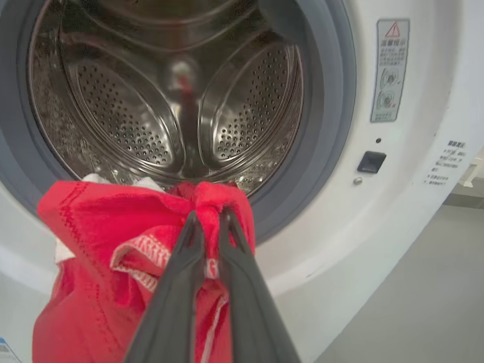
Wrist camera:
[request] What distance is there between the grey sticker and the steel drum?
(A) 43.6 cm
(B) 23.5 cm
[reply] (A)
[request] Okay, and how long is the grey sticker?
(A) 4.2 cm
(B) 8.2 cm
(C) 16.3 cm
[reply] (B)
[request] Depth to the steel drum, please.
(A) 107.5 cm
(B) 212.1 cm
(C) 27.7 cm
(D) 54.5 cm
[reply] (D)
